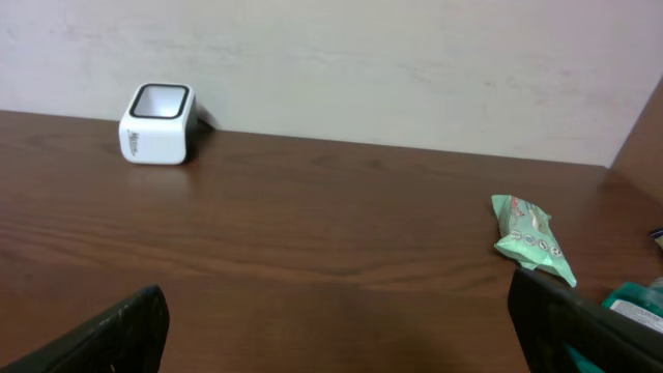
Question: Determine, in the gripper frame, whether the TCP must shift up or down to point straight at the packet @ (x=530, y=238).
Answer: down

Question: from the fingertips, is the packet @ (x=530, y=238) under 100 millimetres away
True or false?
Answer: false

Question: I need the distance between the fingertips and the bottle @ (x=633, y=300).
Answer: 347 millimetres

